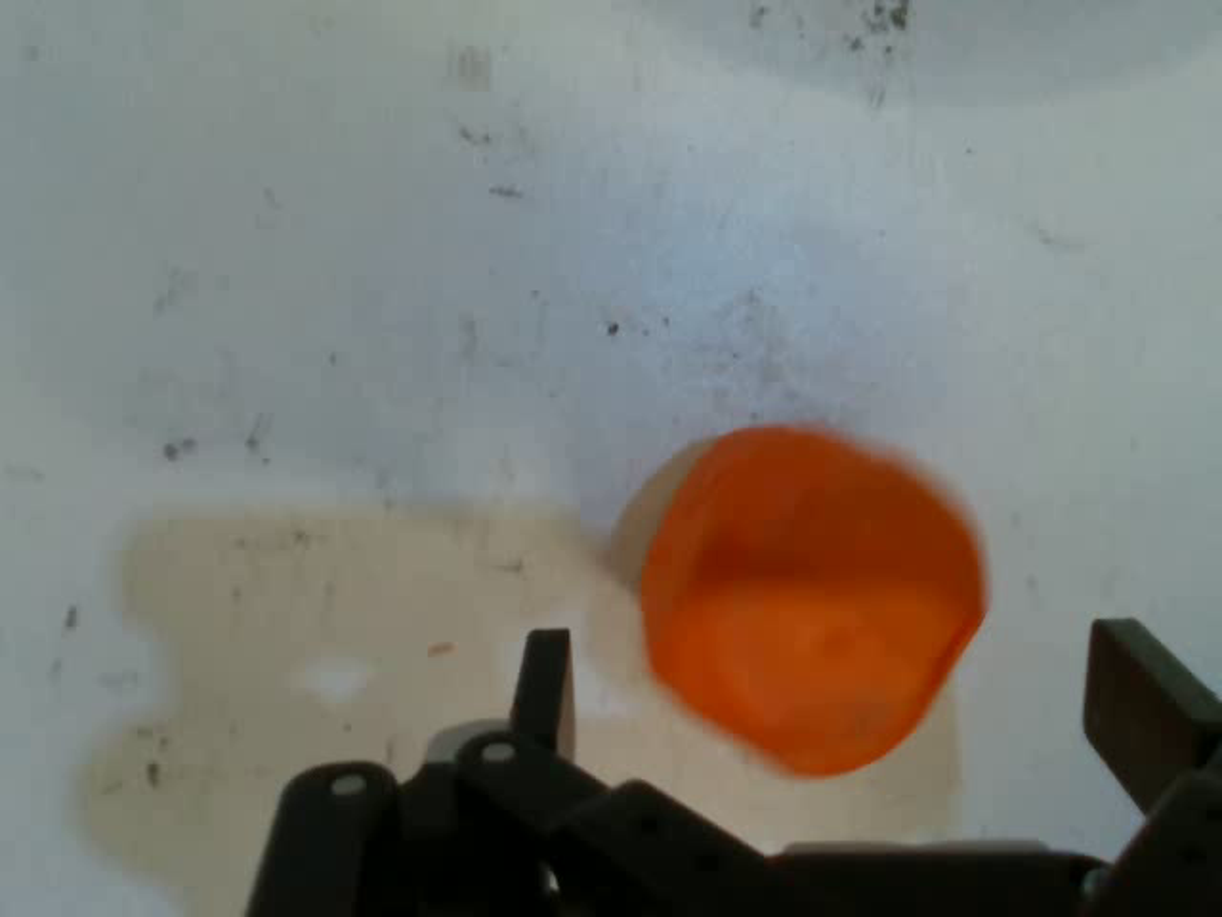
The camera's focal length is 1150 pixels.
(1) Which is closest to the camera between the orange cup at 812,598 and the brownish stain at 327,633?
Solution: orange cup
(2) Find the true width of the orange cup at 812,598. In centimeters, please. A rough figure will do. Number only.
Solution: 7
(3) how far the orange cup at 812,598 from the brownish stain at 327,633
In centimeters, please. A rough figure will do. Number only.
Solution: 10
